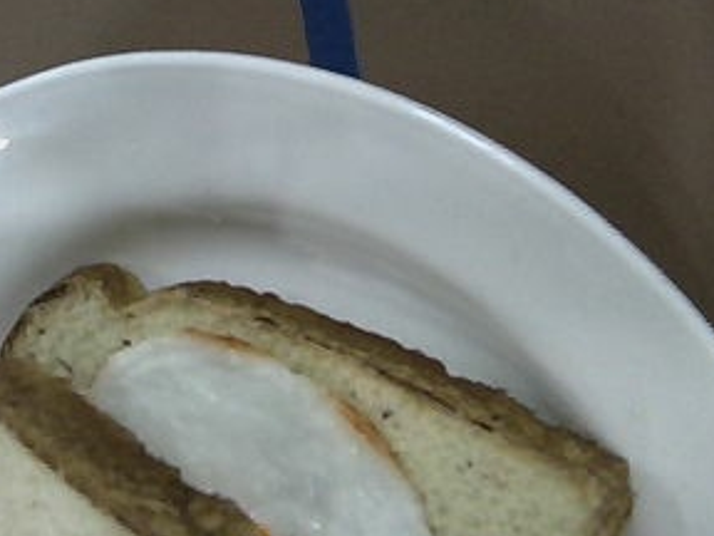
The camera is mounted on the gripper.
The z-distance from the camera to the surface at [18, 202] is 232 mm.
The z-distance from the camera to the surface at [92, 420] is 181 mm.
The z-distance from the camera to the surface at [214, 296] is 233 mm.
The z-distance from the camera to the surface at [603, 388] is 206 mm.
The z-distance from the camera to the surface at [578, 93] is 212 mm.
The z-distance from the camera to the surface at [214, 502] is 164 mm.
